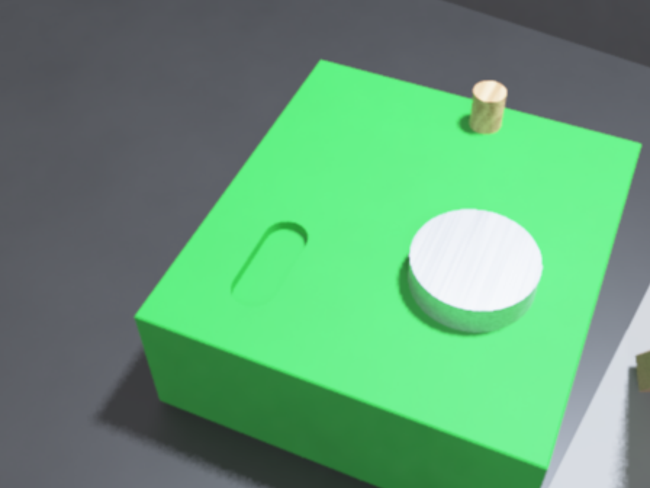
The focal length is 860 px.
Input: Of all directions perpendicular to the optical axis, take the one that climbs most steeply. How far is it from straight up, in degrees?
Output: 49
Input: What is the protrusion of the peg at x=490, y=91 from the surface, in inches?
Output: 0.6
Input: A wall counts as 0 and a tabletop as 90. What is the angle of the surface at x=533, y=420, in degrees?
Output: 90
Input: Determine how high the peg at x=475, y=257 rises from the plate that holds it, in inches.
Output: 0.4
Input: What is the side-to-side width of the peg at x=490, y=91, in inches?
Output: 0.5
